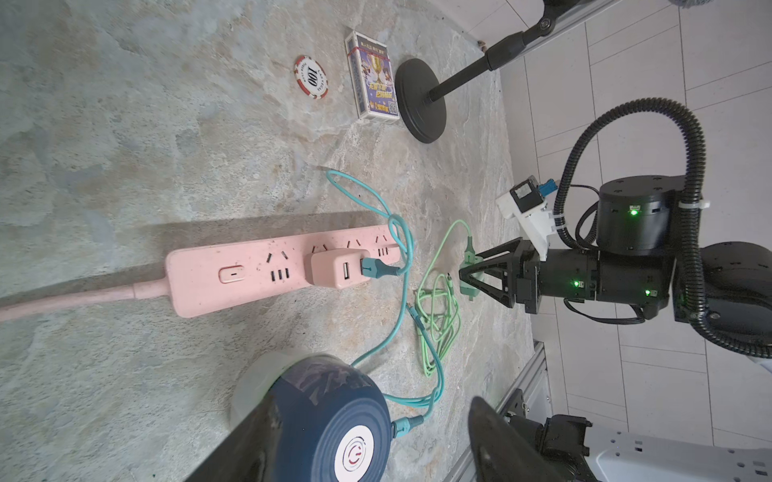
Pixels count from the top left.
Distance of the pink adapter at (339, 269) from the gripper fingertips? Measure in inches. roughly 4.7 inches
